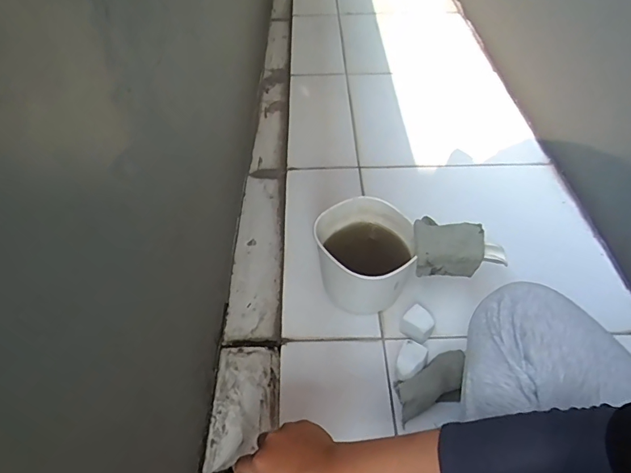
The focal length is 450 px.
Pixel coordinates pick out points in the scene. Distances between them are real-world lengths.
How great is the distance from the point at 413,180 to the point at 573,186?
0.321 metres

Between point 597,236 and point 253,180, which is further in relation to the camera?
point 253,180

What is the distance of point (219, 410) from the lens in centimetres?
60.1

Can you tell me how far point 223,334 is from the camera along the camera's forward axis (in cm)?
68.6

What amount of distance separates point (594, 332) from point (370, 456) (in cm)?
26.8

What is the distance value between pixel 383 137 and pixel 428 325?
48.5cm

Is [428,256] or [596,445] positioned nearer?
[596,445]

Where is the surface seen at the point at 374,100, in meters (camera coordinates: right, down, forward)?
(0.137, -0.314, 1.043)

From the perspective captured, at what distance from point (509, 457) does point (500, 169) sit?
683 mm

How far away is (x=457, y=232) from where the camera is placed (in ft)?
2.081

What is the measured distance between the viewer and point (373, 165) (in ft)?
3.108

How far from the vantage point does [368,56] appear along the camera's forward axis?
119.5 cm

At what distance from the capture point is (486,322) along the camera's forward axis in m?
0.510

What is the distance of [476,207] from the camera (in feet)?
2.914

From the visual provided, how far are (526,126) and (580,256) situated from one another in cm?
37.5

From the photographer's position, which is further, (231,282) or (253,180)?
(253,180)

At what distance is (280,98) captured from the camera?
3.690 feet

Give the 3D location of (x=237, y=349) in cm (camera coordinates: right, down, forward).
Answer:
(-11.5, 16.6, 66.3)

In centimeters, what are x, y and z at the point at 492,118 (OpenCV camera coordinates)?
(49.5, -33.2, 126.3)

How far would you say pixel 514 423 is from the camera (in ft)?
1.242

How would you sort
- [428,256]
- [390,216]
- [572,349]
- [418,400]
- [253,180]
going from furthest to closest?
[253,180] → [390,216] → [428,256] → [418,400] → [572,349]

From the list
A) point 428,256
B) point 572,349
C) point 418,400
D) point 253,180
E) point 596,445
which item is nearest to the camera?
point 596,445

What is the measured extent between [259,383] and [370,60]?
0.896 meters
